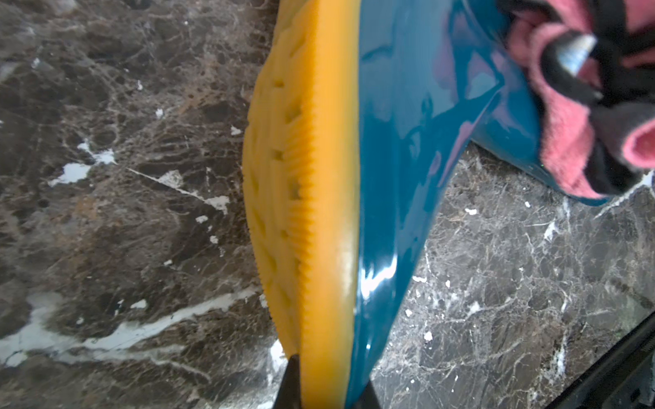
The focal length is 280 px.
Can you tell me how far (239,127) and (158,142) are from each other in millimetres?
37

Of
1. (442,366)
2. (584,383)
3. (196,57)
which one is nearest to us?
(196,57)

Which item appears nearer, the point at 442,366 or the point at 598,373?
the point at 442,366

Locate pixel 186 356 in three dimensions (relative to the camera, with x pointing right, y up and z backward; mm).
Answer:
(-63, -63, -119)

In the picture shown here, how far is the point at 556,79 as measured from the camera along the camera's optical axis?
0.150m

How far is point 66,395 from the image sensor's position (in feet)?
0.338

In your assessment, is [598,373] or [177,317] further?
[598,373]

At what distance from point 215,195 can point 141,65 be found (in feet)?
0.210

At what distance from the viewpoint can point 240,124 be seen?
0.139 metres

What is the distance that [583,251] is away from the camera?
0.232m

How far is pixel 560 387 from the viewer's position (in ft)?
0.675

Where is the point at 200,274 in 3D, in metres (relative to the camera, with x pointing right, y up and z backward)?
(-0.058, -0.030, -0.125)

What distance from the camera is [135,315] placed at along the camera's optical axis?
0.114 m

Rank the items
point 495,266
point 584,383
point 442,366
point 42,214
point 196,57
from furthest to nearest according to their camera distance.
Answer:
point 584,383
point 495,266
point 442,366
point 196,57
point 42,214

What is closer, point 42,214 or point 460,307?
point 42,214

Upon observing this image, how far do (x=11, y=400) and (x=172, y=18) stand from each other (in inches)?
6.34

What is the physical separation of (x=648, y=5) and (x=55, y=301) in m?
0.304

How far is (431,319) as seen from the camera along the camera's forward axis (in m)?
0.169

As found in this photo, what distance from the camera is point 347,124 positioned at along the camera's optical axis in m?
0.059

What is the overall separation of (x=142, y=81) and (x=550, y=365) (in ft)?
1.010

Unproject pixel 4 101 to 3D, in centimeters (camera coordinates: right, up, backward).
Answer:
(-12.7, 3.8, -10.7)

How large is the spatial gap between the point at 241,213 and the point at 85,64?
0.088 m

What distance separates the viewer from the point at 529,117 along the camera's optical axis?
16.0cm
